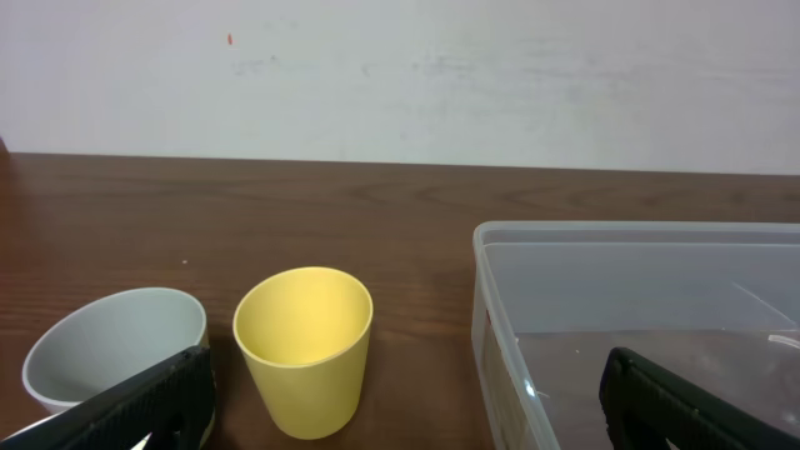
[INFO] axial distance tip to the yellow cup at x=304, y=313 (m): 0.136
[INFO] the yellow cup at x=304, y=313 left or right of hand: left
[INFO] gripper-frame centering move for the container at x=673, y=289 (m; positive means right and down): 0.213, 0.113
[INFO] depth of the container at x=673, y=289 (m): 0.317
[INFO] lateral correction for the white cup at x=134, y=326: left
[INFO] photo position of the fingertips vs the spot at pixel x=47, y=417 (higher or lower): higher
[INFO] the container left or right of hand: right
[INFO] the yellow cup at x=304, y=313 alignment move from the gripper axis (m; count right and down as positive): -0.062, 0.091
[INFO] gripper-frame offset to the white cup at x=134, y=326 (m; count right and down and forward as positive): -0.158, 0.086, 0.115
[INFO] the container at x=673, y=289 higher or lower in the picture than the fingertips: higher
